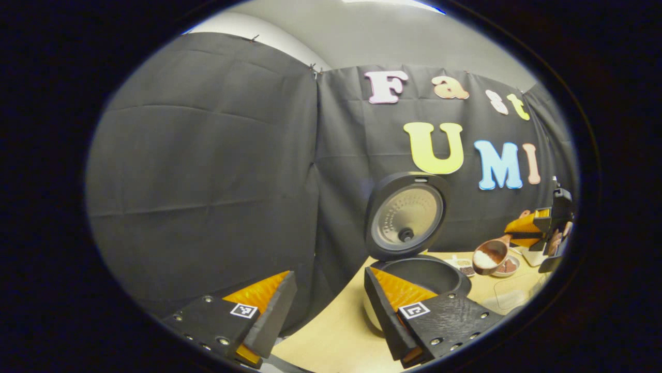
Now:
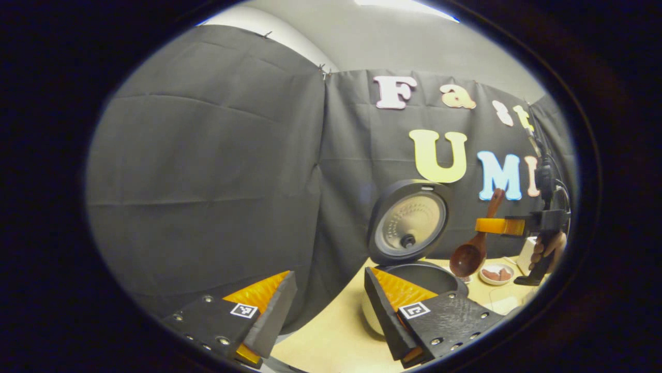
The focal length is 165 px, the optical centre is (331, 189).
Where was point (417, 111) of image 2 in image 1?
[410, 104]
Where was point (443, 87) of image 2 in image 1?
[435, 79]
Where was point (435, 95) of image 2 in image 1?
[427, 87]
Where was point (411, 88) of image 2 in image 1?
[403, 81]
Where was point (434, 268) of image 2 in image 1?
[435, 262]
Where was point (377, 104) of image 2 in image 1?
[370, 100]
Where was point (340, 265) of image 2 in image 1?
[343, 262]
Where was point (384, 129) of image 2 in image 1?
[378, 124]
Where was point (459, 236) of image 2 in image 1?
[459, 227]
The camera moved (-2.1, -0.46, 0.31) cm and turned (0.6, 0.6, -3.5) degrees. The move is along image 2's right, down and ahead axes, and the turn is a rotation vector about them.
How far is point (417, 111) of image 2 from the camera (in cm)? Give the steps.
Same point in image 1: (410, 104)
Lens distortion: too large to triangulate
Depth by eye ≈ 81.5 cm
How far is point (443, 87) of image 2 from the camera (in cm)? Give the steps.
Same point in image 1: (435, 79)
Lens distortion: too large to triangulate
Depth by eye ≈ 73.7 cm
